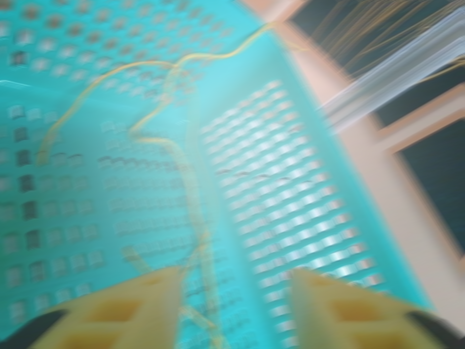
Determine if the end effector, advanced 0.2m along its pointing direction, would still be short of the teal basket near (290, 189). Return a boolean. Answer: false
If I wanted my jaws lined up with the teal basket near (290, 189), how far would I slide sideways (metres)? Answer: right 0.045
